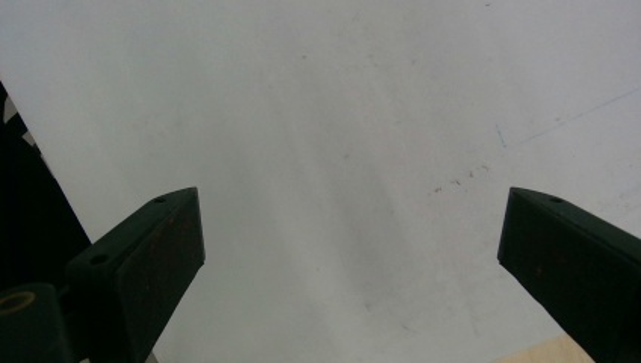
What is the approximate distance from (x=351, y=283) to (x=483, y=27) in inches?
6.47

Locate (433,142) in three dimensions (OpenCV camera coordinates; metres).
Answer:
(0.065, -0.022, 0.189)

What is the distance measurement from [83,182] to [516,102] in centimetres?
25.8

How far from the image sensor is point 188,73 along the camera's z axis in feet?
0.616

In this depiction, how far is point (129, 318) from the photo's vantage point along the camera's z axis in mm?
60

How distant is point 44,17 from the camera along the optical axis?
0.611 ft

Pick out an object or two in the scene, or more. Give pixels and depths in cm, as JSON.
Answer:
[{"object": "white sheet", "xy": [325, 114], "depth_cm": 18.8}]

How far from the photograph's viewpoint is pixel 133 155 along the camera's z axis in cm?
19.4

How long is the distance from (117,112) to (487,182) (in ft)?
0.723

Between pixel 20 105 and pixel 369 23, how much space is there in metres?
0.209

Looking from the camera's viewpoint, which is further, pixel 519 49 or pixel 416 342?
pixel 416 342

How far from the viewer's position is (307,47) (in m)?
0.184

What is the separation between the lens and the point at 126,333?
0.060 metres

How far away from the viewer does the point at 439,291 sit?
0.200 m

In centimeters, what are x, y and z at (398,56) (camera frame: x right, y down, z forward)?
(4.4, -6.9, 18.3)

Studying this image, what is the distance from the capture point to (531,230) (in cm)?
8.5
